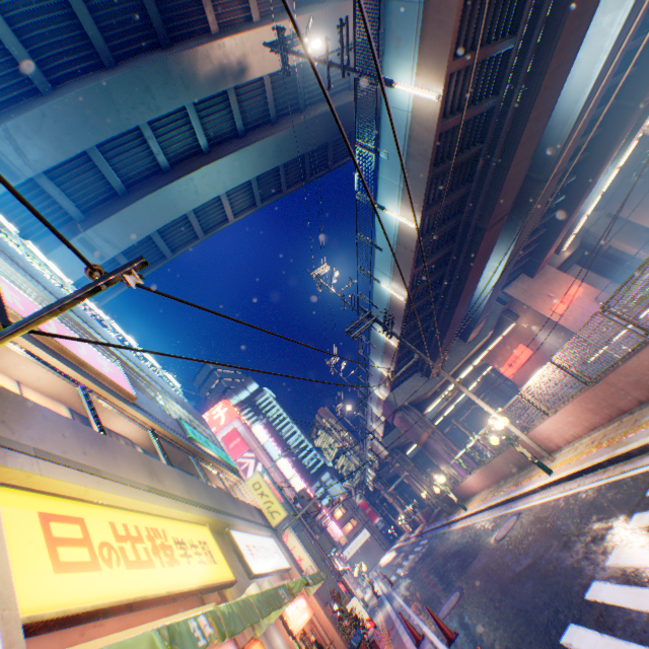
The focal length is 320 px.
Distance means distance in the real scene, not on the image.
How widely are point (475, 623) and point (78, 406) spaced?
10.5 metres

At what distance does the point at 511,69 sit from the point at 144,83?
16.4 m

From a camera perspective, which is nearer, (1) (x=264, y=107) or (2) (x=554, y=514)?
(2) (x=554, y=514)

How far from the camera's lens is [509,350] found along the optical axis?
3784cm

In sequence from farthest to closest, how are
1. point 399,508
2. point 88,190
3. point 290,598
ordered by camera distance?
point 399,508 → point 88,190 → point 290,598

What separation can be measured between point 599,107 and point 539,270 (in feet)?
53.5

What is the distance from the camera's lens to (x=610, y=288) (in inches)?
1425

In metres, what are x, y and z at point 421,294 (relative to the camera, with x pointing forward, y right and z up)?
(20.30, 6.06, 1.87)

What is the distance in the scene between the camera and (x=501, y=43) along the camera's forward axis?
1037cm

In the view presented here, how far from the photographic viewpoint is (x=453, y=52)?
9812mm

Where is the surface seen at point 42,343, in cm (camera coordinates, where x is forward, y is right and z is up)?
(600, -522, -35)

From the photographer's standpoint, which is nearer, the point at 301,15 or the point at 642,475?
the point at 642,475

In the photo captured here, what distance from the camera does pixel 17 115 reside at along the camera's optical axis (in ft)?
46.6

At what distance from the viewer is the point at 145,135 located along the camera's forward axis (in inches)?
722

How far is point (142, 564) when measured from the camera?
4445 mm

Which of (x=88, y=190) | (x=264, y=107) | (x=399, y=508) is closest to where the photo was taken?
(x=88, y=190)

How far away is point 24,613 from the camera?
263cm

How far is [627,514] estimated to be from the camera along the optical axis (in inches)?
233

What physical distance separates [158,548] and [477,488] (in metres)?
20.5

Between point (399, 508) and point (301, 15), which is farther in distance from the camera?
point (399, 508)

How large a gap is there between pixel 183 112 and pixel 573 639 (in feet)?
83.1

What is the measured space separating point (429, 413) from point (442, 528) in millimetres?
18931

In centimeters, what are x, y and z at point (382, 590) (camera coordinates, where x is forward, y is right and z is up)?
(2528, 454, -2074)
